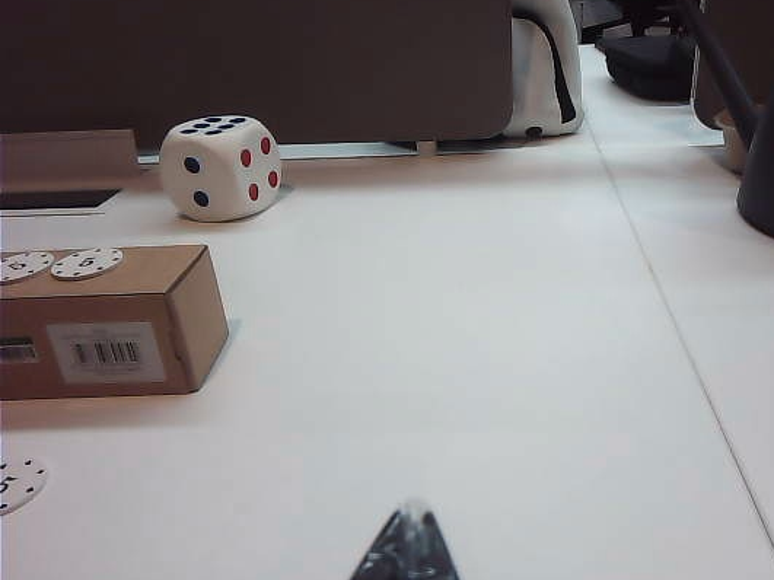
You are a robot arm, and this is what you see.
Prompt: What distance along the pointing axis separates the jaws from the box at column 134, row 330?
Response: 229 millimetres

Prompt: Which way, and how far, should the hand shift sideways to be centered on the box at column 134, row 330?
Response: 185 millimetres to the left

